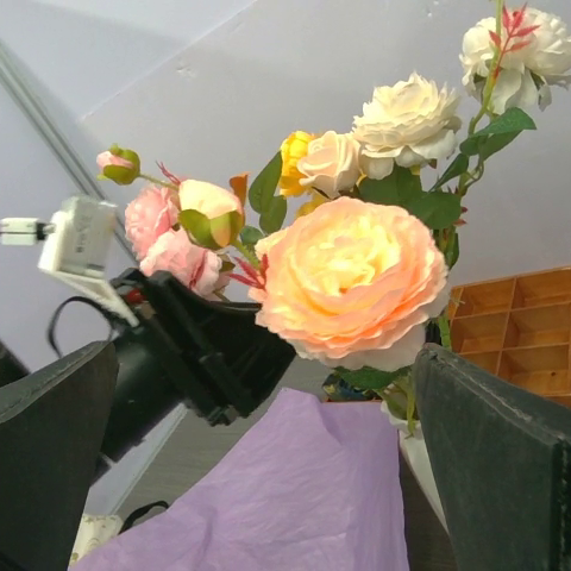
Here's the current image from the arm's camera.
Could a parallel gripper set to 110 mm close around the cream artificial rose near (408, 124)? (yes/no)
=> Yes
Depth to the cream artificial rose near (408, 124), please. Give it in millimeters. Digits only.
=> 307
